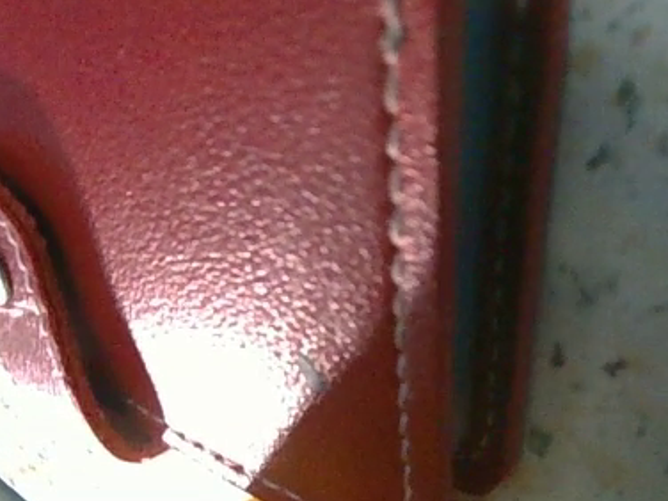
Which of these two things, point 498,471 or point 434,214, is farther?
point 498,471

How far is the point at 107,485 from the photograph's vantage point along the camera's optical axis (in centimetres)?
13.6

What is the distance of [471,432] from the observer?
69mm

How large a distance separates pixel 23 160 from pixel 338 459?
1.73 inches

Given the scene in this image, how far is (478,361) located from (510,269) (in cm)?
1.0

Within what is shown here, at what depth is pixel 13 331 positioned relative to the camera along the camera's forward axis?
83 mm

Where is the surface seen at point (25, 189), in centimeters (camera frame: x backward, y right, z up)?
(-7.4, -3.3, 0.7)

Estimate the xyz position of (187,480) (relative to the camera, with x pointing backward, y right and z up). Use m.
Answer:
(-0.115, -0.024, -0.038)

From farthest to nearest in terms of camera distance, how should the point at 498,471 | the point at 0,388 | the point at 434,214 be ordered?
the point at 0,388
the point at 498,471
the point at 434,214

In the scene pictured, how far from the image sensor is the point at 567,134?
0.056 m

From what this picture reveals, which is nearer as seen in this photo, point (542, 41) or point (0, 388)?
point (542, 41)

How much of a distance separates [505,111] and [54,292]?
5.1 cm

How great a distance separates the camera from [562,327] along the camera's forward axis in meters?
0.062

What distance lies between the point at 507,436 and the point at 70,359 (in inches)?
1.92

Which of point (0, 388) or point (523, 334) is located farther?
point (0, 388)

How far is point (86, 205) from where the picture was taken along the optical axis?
68mm

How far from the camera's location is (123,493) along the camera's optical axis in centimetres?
13.2

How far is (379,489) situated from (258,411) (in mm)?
14

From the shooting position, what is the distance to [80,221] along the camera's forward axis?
7.0cm

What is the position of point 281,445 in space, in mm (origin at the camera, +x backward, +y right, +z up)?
(-68, -5, -19)

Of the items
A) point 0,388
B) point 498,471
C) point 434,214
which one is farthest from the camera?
point 0,388

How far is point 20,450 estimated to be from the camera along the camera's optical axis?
0.518 feet

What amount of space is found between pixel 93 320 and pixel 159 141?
30 mm
